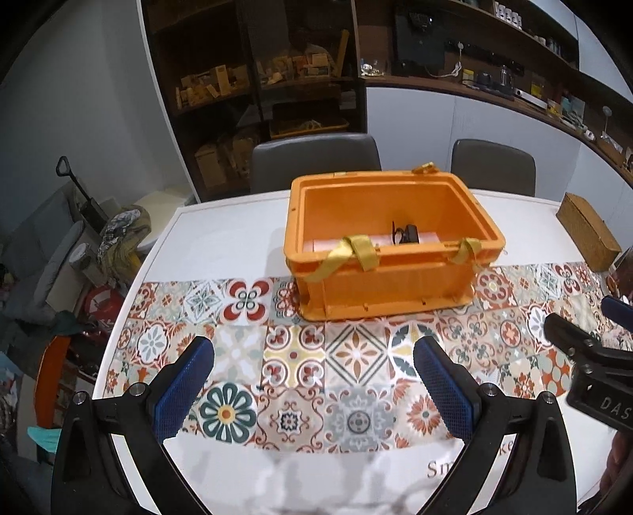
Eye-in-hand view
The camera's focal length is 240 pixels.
the spot at pixel (507, 183) distance to camera: 22 inches
camera-to-counter located at (222, 234) distance: 22 inches
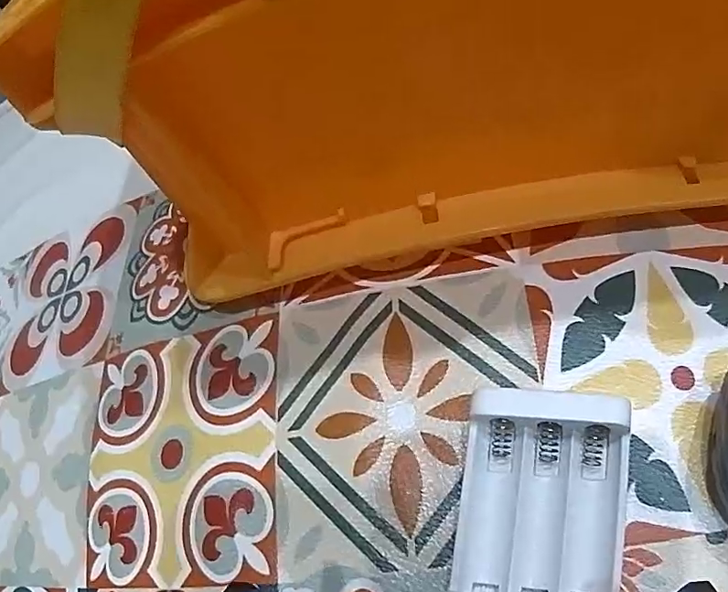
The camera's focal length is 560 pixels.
the orange crate located at (513, 45) distance to camera: 5 inches
camera-to-spot at pixel (349, 16) distance: 5 inches
